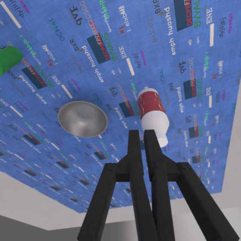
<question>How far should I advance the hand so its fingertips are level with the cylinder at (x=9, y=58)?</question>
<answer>about 0.223 m</answer>
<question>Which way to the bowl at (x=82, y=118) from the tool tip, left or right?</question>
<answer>left</answer>
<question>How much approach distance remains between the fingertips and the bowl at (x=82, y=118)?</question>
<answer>about 0.259 m</answer>
